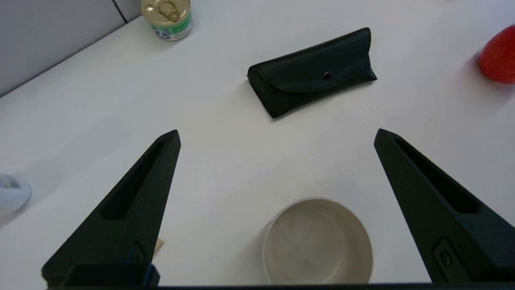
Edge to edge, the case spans 6.6 centimetres.
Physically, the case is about 16.0 centimetres in length.
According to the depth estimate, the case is 32.8 centimetres from the camera.
